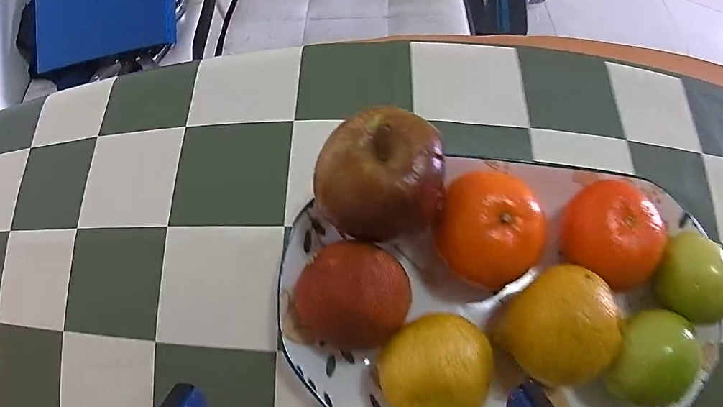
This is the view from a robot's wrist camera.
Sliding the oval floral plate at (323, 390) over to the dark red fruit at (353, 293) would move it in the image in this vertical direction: up.
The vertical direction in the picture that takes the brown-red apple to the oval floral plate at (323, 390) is down.
